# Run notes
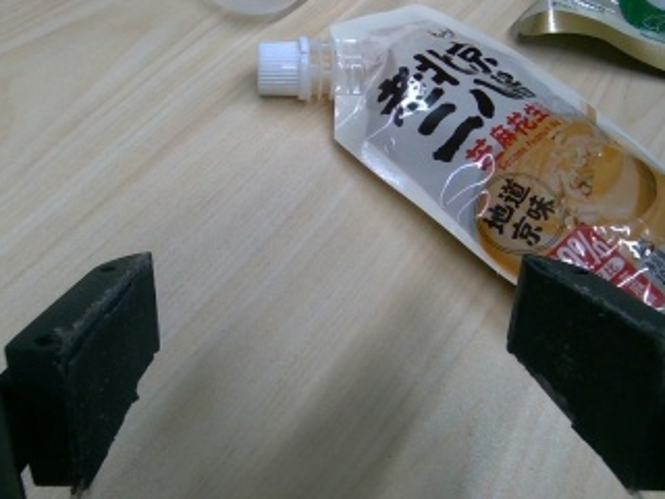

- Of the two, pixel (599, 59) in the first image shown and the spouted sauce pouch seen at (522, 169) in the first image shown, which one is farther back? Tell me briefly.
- Probably pixel (599, 59) in the first image shown.
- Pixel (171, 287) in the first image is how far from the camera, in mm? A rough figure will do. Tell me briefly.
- Somewhere near 126 mm.
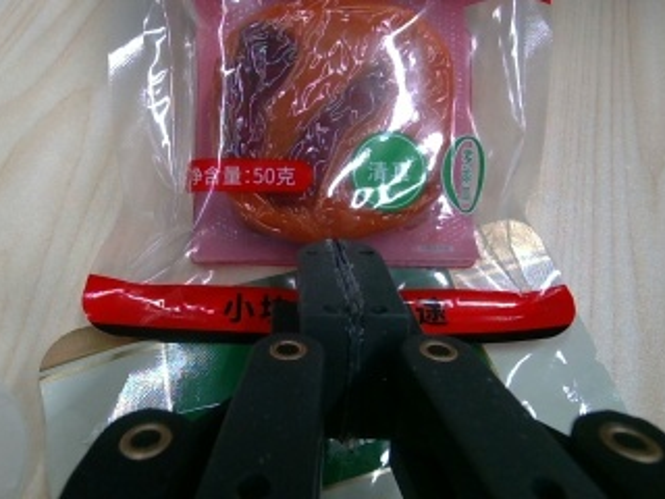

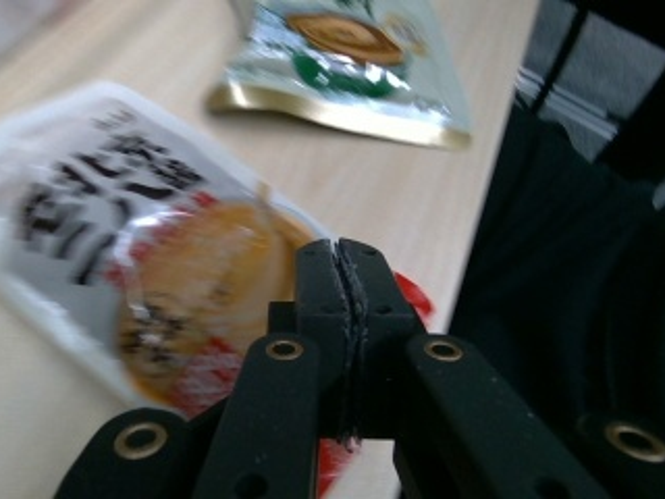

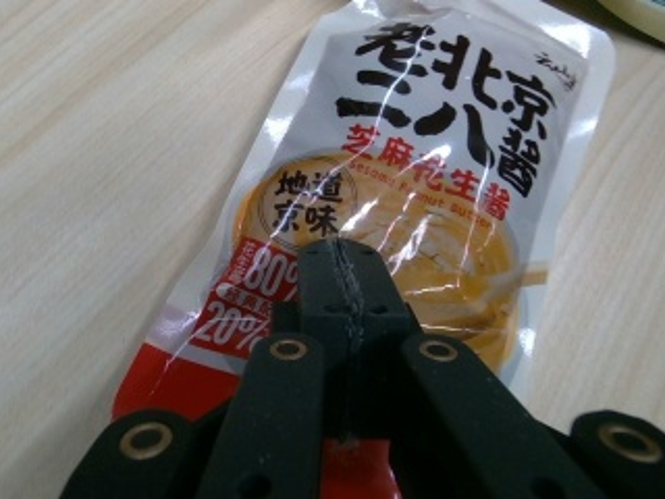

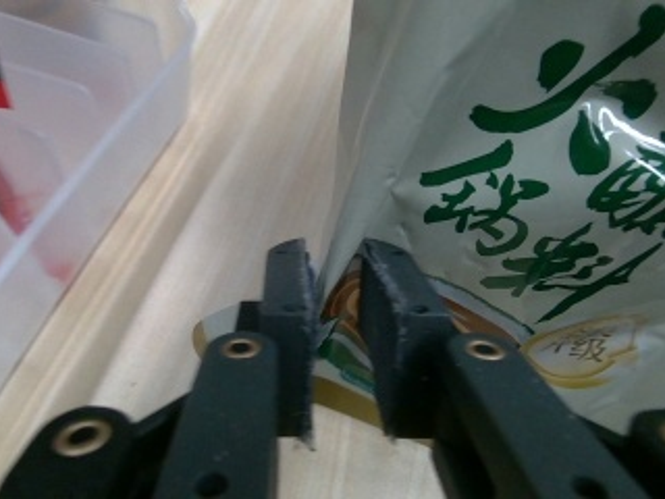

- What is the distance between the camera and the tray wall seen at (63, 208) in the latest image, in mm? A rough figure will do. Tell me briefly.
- Around 140 mm.
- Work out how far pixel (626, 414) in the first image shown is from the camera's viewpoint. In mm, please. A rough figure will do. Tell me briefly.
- 72 mm.
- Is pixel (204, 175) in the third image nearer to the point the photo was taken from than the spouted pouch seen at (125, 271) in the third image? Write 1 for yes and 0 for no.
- 0
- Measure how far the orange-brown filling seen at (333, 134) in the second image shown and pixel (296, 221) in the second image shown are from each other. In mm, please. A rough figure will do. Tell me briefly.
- 20 mm or so.
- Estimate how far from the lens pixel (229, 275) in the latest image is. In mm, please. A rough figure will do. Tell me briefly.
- It's 189 mm away.
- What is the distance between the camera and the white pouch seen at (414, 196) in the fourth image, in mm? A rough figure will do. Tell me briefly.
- Somewhere near 114 mm.
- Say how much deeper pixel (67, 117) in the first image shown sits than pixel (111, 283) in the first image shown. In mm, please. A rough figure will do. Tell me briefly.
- Pixel (67, 117) in the first image shown is 70 mm farther back.
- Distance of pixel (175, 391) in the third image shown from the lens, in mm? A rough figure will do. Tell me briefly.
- It's 127 mm away.
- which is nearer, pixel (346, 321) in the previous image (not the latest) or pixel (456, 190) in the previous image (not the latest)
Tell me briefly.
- Pixel (346, 321) in the previous image (not the latest) sits closer.
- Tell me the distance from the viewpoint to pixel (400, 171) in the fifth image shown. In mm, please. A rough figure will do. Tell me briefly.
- Roughly 96 mm.
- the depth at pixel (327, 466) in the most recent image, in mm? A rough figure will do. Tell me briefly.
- Roughly 154 mm.
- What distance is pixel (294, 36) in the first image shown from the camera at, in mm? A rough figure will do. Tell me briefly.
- Close to 179 mm.
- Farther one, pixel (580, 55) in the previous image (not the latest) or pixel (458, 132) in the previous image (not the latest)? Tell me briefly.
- That would be pixel (580, 55) in the previous image (not the latest).
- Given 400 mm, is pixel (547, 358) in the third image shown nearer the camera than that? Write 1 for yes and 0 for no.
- 1
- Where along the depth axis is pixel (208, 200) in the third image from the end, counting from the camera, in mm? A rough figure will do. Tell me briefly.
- About 151 mm.
